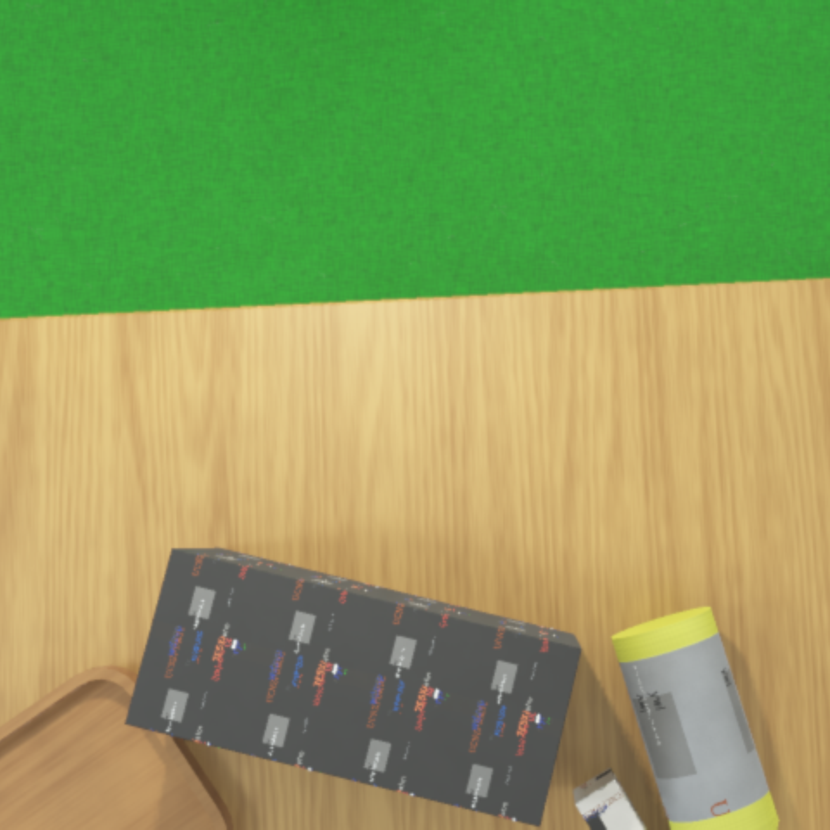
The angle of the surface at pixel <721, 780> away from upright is 83 deg.
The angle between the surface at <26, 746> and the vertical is 90 deg.
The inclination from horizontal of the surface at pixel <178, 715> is 0 deg.
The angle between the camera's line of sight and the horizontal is 82 deg.
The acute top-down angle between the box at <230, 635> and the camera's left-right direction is 14 deg.
